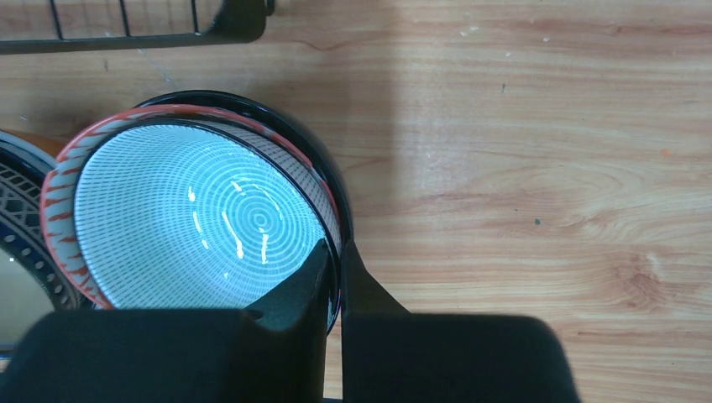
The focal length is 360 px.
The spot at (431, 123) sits 201 mm from the camera.
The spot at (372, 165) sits 212 mm from the camera.
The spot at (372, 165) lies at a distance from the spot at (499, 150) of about 72 mm.
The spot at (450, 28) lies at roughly 185 mm from the camera.
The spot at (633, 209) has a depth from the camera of 206 mm.
